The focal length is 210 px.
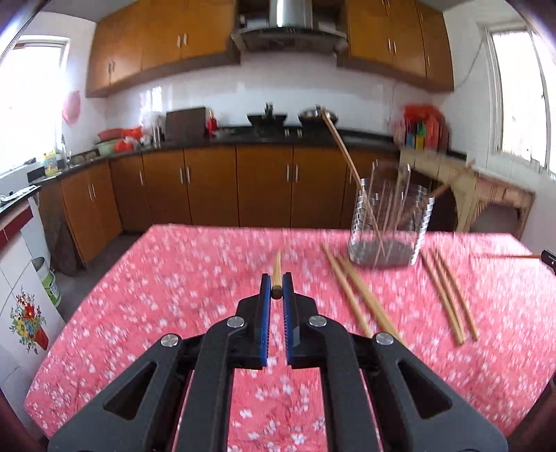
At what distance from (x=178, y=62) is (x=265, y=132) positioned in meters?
0.958

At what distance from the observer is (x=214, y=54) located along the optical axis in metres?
1.159

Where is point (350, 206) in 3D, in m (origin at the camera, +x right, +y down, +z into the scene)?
(0.523, -0.139, 1.472)

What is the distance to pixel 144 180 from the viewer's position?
54.28 inches

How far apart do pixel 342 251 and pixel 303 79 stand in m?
1.759

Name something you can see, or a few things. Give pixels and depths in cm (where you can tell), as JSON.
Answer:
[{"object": "wire-and-metal holder", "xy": [389, 223]}, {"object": "flowered tablecloth", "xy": [174, 278], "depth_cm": 29.5}]

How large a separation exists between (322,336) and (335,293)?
0.228m

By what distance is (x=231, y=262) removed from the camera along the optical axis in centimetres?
34.4

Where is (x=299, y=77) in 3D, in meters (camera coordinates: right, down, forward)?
(0.188, -1.283, 1.531)

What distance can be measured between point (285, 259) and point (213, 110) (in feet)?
5.883

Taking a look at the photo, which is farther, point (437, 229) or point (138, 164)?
point (138, 164)

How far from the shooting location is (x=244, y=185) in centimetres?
140.8

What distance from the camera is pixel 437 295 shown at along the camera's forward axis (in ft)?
0.847

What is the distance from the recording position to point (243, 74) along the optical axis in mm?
1518

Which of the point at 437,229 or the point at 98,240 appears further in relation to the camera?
the point at 98,240

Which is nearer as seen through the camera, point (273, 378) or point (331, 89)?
point (273, 378)

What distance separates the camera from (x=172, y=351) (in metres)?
0.059

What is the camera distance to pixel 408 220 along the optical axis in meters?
0.316
